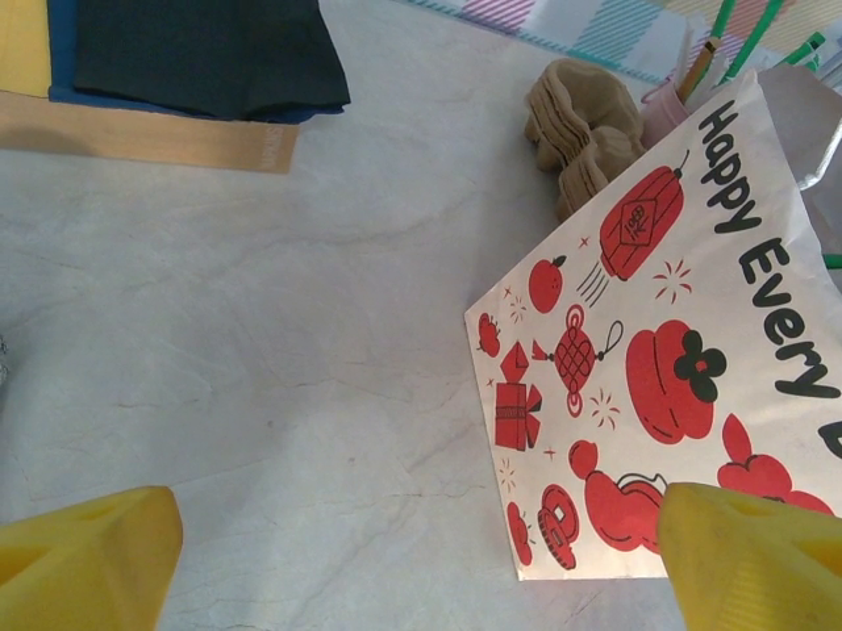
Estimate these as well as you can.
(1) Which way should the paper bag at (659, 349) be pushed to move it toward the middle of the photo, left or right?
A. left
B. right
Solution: A
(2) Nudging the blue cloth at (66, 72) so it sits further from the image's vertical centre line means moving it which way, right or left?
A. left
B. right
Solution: A
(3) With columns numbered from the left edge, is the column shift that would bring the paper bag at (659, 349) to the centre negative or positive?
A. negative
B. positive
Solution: A
